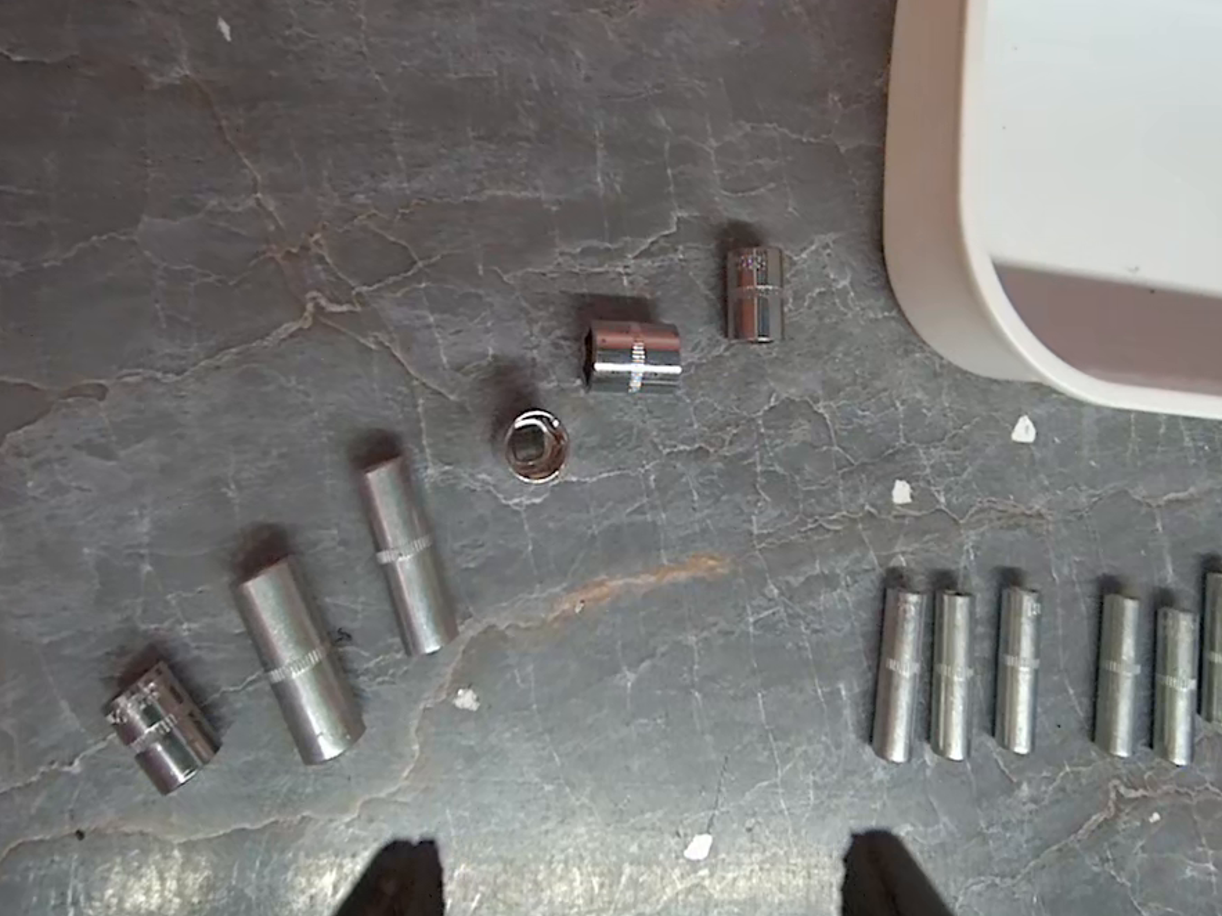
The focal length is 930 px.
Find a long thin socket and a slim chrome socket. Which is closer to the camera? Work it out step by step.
Long thin socket: pixel (310, 685), depth: about 23.5 cm
Slim chrome socket: pixel (1022, 610), depth: about 29.9 cm
Comparison: 23.5 < 29.9
Closer: long thin socket
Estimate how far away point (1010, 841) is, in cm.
29.7
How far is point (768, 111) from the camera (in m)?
0.29
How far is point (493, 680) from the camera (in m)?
0.26
